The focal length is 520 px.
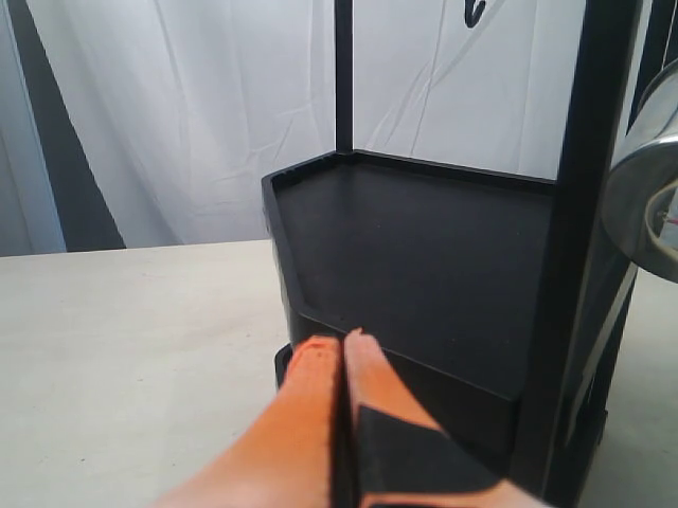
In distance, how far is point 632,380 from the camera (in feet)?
1.50

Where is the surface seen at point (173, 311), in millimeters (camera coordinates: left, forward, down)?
(179, 571, 89)

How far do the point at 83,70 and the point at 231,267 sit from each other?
40.6 cm

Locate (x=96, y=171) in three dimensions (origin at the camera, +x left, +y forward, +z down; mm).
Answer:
(392, 857, -96)

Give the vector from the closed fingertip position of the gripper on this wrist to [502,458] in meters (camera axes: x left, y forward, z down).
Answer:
(-0.060, 0.076, 0.053)

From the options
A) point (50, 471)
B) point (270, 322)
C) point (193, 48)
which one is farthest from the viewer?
point (193, 48)

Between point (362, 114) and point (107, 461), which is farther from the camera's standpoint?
point (362, 114)

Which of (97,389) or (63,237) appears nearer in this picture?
(97,389)

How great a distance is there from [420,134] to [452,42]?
0.15 m

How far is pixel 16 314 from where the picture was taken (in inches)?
22.73

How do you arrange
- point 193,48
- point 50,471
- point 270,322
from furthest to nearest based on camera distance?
1. point 193,48
2. point 270,322
3. point 50,471

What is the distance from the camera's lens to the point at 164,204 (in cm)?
87.4

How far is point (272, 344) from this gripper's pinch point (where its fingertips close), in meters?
0.40

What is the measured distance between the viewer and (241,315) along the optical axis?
558 millimetres

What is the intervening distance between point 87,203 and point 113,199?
0.194ft

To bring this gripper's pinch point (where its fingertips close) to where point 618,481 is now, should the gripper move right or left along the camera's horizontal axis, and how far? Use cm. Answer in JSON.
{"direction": "right", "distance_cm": 19.1}

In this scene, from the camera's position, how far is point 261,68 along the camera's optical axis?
2.675ft

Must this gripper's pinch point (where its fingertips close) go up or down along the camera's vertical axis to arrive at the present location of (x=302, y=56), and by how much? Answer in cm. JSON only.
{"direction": "up", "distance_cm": 30.3}

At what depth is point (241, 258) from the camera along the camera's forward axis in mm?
690

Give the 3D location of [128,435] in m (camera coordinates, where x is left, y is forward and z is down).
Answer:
(0.161, 0.407, 0.159)

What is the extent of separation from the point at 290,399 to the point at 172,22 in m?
0.81

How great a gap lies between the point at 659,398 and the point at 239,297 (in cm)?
41.3

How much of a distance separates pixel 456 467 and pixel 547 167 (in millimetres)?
908

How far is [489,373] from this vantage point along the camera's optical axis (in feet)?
0.66

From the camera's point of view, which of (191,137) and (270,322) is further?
(191,137)

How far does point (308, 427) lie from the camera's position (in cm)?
7.8

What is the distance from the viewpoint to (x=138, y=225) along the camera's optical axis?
2.907 feet
